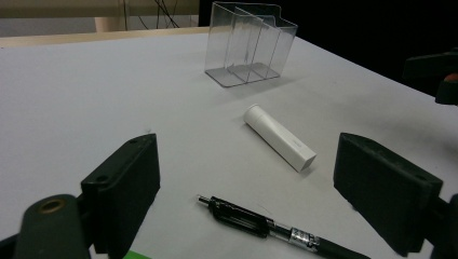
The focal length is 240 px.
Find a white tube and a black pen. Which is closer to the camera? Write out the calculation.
White tube: at (279, 136), depth ≈ 24.3 cm
Black pen: at (259, 222), depth ≈ 17.5 cm
Depths: 17.5 < 24.3
Closer to the camera: black pen
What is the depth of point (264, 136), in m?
0.258
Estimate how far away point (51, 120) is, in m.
0.228
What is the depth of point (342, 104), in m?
0.373
